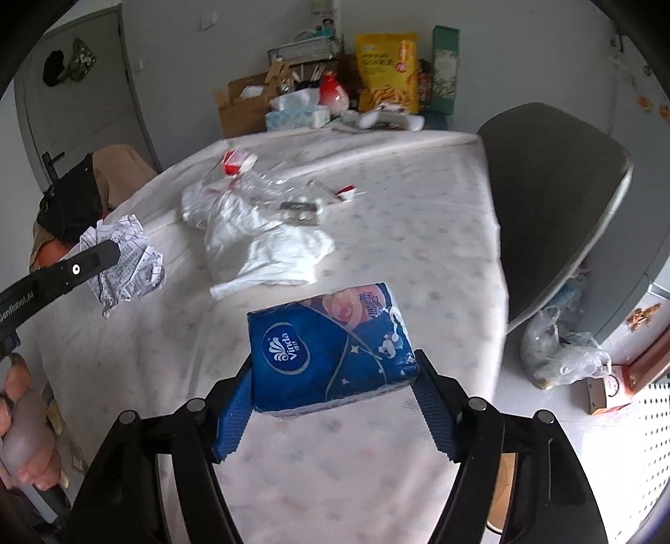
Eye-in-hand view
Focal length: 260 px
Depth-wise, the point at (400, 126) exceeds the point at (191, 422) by 40.9cm.
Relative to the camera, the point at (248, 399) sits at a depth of 9.3cm.
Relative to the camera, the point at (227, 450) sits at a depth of 6.5cm.
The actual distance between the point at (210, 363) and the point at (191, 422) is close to 11.5cm.
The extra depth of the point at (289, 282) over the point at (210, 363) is 3.7cm.
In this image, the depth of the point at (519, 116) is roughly 42.4cm.
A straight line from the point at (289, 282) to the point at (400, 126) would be 47.4cm long.
